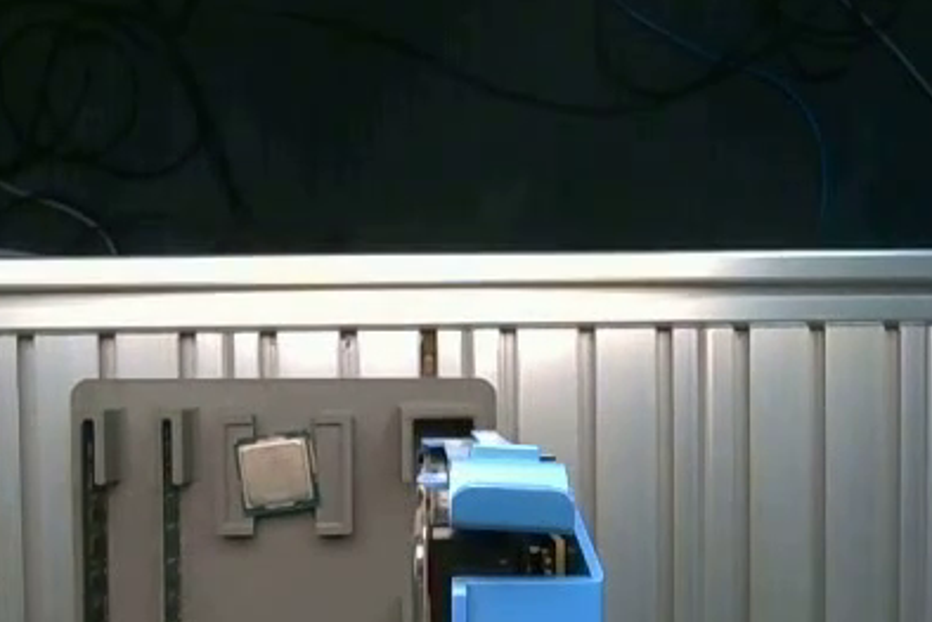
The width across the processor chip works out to 0.036 meters.
